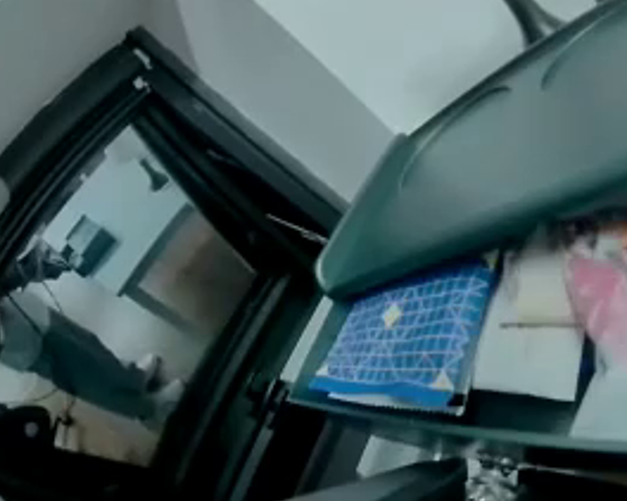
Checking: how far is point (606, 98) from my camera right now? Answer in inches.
3.1 in.
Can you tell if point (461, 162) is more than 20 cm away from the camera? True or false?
False.
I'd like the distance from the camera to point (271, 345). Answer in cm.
124.3 cm.
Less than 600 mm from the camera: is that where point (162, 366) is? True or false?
False.
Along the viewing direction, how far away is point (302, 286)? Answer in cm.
131.7 cm.
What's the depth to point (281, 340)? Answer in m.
1.219 m.
